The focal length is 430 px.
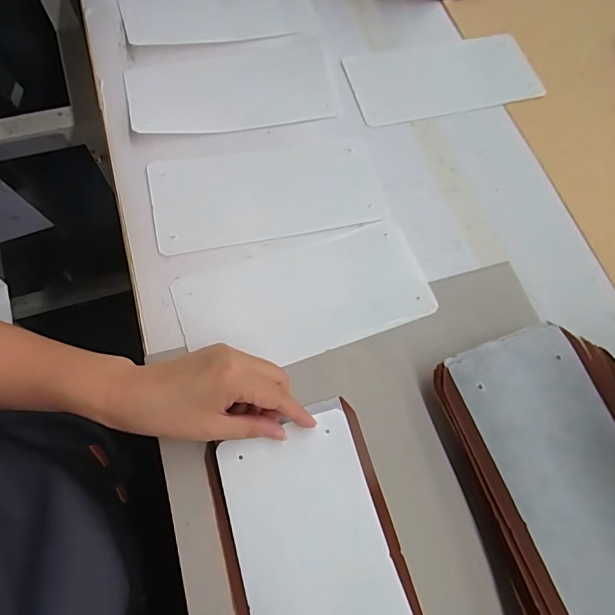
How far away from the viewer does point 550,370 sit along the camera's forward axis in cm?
35.9

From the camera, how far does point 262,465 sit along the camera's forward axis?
1.134 ft

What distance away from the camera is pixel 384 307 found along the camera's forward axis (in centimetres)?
40.9

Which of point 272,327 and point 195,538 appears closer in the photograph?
point 195,538

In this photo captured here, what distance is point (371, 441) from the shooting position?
1.359 ft

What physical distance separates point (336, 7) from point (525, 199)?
1.145ft

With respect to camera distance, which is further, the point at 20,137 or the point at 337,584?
the point at 20,137

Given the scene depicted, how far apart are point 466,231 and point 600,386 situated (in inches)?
7.48

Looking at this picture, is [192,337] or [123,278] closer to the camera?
[192,337]

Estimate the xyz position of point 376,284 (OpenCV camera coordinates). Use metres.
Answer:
(0.068, -0.023, 0.418)

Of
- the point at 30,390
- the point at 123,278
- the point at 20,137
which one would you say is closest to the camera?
the point at 30,390

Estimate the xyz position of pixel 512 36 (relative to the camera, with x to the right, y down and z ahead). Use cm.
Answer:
(26.8, -35.6, 56.1)

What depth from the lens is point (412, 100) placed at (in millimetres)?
508

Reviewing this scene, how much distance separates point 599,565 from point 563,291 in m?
0.238

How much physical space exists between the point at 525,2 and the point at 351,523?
0.695 m

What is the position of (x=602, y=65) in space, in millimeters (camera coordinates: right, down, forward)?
(377, -310, 547)

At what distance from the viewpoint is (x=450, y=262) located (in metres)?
0.435

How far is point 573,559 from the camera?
30.5 cm

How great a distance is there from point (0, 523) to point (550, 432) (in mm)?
383

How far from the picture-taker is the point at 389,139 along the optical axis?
49.1cm

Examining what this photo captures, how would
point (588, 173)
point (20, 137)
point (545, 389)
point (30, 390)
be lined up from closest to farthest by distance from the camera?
point (30, 390), point (545, 389), point (588, 173), point (20, 137)

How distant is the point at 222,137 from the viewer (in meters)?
0.469

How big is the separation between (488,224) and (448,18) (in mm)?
319
